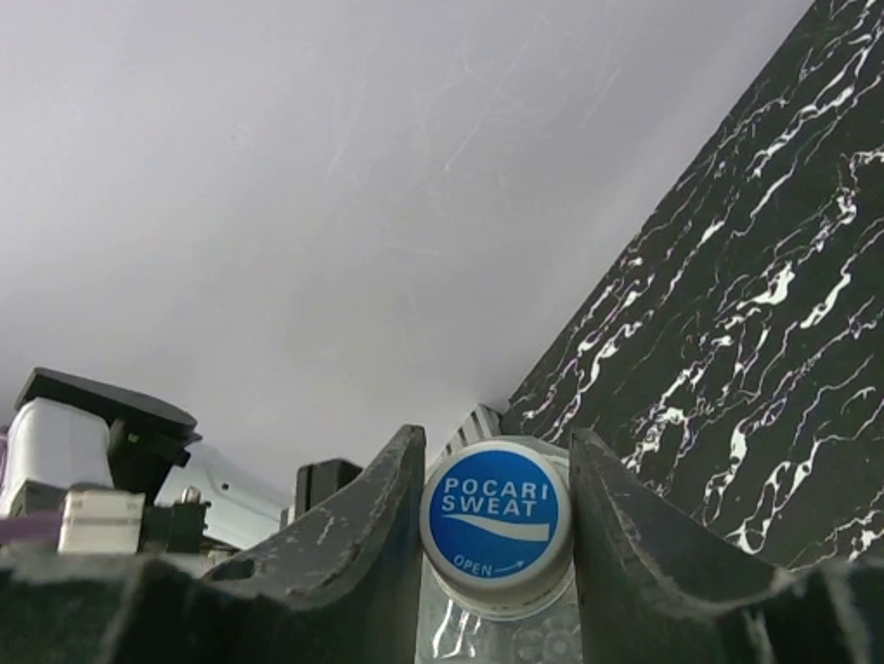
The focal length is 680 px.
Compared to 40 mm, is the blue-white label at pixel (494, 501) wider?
No
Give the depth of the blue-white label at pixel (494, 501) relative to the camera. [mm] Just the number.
126
